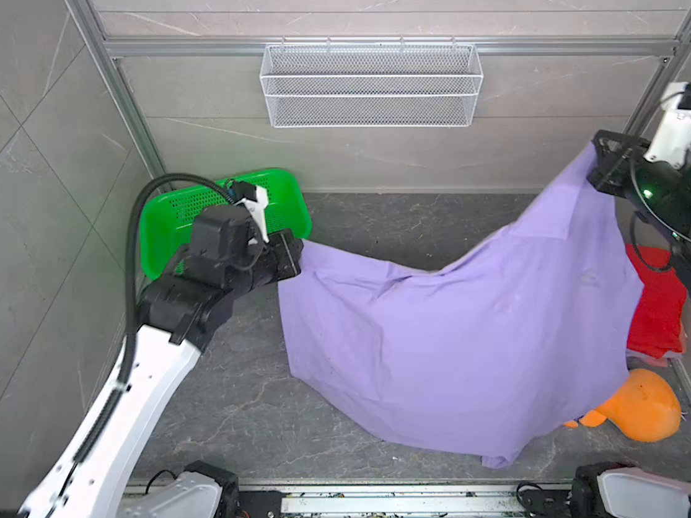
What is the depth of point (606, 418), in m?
0.830
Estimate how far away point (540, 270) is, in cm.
69.1
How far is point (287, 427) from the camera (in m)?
0.846
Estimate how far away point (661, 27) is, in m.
0.921
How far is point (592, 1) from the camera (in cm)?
88.4
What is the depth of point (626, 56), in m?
0.966
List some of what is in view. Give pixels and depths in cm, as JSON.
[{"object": "white wire mesh shelf", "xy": [293, 92], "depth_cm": 89.7}]
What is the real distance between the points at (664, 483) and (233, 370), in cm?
73.1
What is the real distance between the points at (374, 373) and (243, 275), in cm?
30.2
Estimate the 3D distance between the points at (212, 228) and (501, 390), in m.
0.533
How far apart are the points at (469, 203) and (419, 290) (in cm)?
57.7
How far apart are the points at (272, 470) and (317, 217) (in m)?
0.609
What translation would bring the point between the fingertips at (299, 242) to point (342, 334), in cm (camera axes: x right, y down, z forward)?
6.7, 15.1, 2.3
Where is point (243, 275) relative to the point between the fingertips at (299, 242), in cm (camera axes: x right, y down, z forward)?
-4.6, 3.7, -16.0
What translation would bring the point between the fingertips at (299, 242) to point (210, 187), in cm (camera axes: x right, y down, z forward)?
-9.4, -7.4, -14.1
